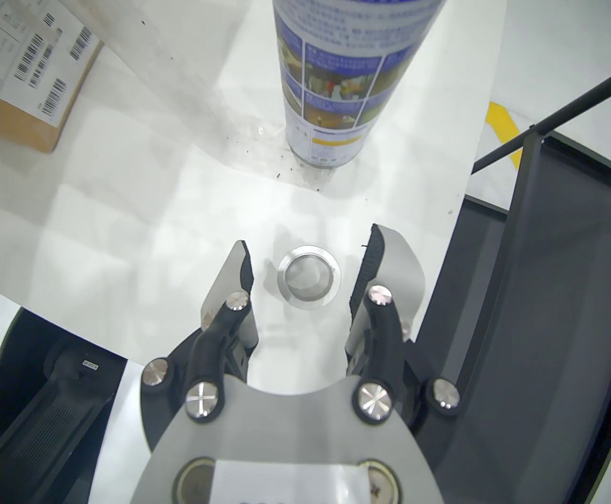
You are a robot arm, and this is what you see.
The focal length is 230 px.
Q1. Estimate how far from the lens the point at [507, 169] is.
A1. I'd estimate 65.7 cm.

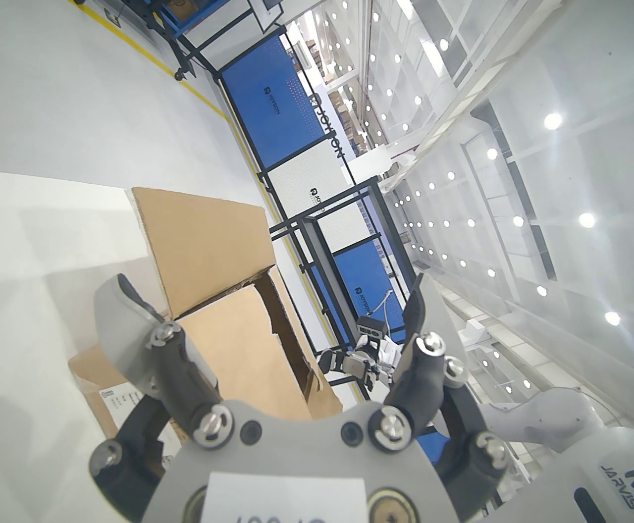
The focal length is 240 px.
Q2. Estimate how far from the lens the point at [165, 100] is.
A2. I'd estimate 180.0 cm.

